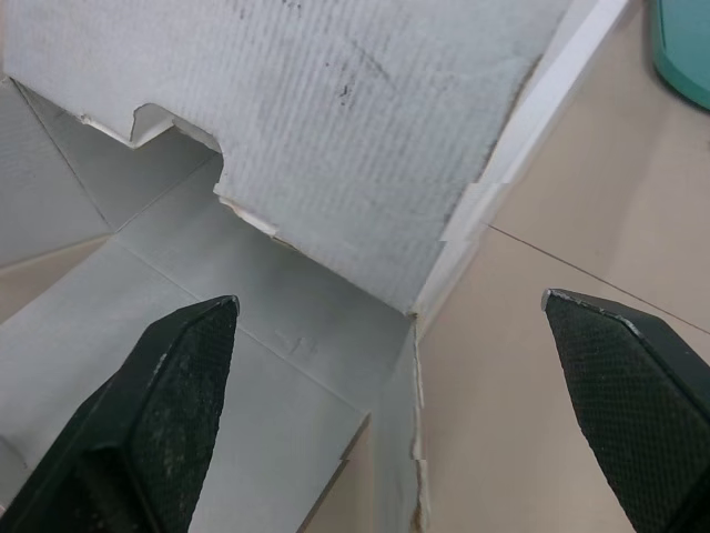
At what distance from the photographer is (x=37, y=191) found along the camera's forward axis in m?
0.17

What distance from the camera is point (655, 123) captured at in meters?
0.26

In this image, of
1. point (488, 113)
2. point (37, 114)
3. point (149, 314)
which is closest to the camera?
point (488, 113)

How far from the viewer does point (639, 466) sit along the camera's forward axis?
67 mm

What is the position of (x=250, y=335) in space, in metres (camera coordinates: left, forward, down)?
(0.043, 0.177, 0.028)

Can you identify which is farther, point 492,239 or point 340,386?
point 492,239

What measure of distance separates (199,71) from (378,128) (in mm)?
41

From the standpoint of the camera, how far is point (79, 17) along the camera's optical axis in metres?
0.10

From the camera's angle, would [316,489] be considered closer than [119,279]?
Yes

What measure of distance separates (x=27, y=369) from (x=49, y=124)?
0.09 meters

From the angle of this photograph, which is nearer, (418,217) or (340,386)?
(418,217)

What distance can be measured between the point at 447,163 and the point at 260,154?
0.04 meters

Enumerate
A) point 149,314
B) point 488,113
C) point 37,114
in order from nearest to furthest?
point 488,113 → point 37,114 → point 149,314

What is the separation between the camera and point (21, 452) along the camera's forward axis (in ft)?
0.49

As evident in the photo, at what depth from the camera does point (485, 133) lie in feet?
0.22

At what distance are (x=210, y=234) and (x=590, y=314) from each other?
0.17 meters

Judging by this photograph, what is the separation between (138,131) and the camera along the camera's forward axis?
10.4 cm

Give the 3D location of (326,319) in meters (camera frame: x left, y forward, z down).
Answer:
(0.012, 0.182, 0.022)

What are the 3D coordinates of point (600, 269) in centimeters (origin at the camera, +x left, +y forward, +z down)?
(-11.4, 20.3, 0.1)

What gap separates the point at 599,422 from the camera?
7.7 cm

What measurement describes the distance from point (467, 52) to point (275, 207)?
44 mm

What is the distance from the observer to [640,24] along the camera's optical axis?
0.33 meters

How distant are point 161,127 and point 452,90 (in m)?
0.08
